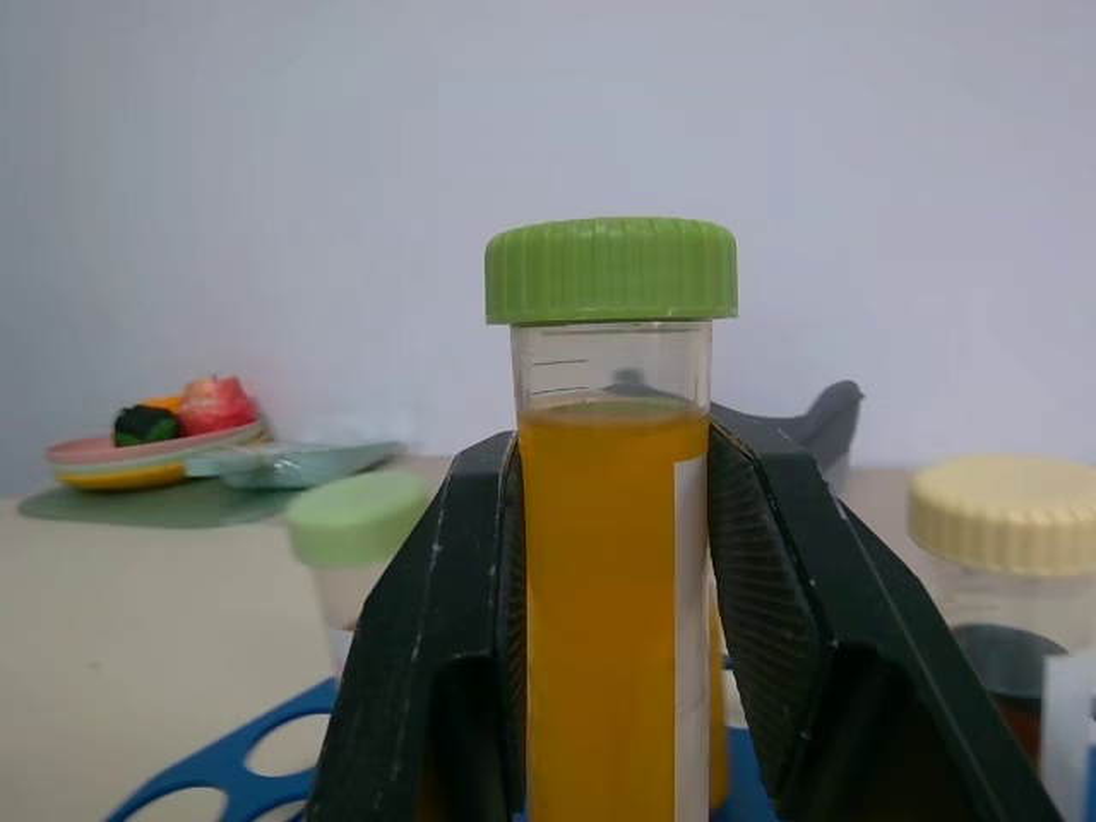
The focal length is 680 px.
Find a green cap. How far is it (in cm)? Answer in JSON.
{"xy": [607, 266], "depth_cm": 7.9}
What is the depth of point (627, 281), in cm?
7.9
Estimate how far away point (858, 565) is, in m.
0.062
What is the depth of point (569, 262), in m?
0.080
